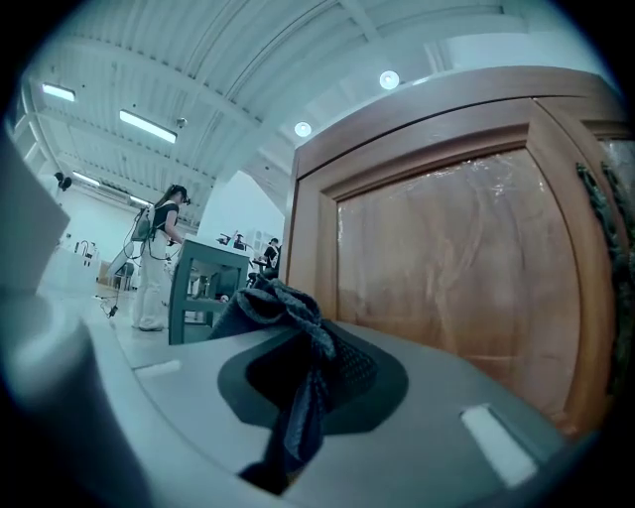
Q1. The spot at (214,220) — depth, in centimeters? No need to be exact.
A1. 282

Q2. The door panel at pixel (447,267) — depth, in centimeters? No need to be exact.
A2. 7

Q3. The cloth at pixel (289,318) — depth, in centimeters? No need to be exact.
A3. 8

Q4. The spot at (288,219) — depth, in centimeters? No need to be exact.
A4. 17

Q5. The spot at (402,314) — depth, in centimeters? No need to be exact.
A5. 8

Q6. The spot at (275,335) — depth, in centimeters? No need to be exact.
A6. 8

